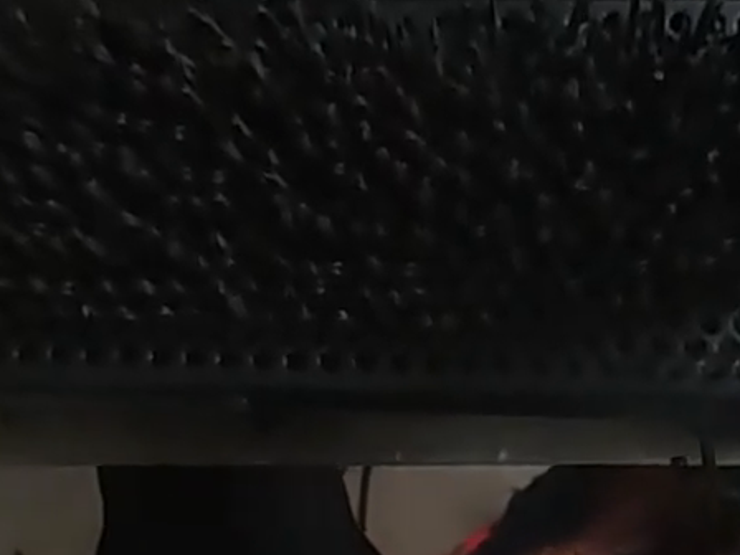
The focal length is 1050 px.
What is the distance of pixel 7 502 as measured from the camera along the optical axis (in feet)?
3.239

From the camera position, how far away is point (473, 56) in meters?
0.352

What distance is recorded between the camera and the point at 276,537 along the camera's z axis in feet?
1.851

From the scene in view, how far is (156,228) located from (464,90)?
0.364 ft

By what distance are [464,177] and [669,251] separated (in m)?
0.070

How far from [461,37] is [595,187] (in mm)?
67

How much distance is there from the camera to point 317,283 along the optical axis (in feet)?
1.127

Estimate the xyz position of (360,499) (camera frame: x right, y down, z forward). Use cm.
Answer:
(-0.7, 20.9, 96.9)

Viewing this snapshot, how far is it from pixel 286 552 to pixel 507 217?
0.295m

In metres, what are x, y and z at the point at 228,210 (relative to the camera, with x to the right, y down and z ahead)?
(-0.046, -0.021, 0.352)

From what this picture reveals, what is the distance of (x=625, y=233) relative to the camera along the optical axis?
1.109 feet

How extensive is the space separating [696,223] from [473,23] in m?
0.098

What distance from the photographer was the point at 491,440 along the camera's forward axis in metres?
0.441

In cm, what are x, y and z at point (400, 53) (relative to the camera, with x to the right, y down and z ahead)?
(1.1, -7.3, 35.5)

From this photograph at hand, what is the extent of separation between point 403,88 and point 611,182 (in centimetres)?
7.4

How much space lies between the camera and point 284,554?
1.849 feet

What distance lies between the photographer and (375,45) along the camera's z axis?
1.168 feet

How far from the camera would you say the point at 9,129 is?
0.361 m
